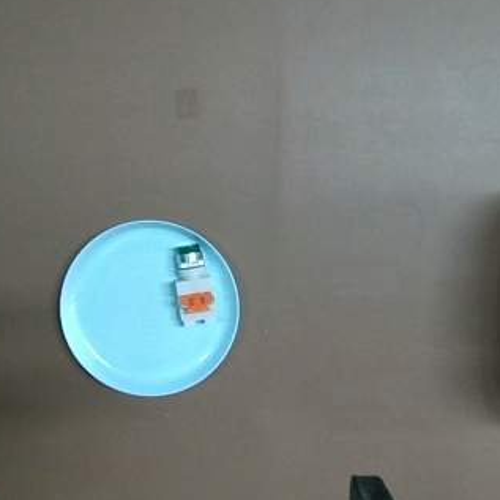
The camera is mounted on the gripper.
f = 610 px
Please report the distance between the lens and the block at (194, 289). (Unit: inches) 24 inches.
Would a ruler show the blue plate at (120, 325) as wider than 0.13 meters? Yes.
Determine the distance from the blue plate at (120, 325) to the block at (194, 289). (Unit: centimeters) 9 centimeters.
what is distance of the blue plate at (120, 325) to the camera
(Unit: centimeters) 64 centimeters.
